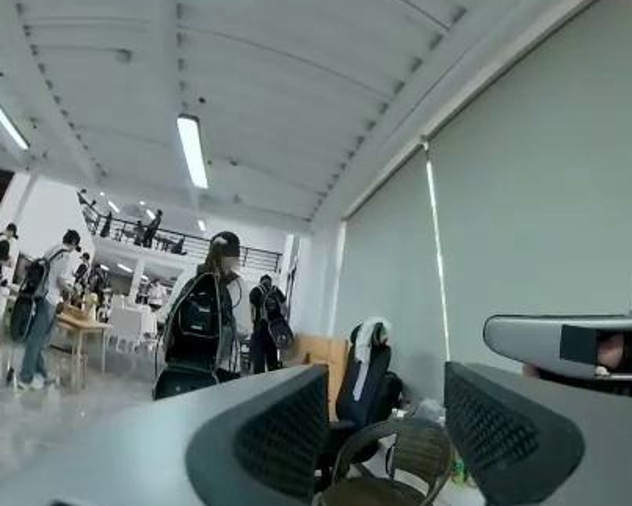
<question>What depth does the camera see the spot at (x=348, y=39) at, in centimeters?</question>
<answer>144.7 centimeters</answer>
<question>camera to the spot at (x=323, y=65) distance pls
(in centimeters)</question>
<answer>170.5 centimeters</answer>
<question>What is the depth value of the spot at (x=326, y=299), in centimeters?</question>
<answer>306.5 centimeters</answer>
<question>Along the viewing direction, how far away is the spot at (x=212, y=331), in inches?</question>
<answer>45.3 inches</answer>
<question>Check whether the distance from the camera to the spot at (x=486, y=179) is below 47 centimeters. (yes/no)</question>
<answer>No</answer>
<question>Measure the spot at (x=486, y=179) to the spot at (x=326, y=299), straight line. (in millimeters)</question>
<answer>2367 millimeters</answer>
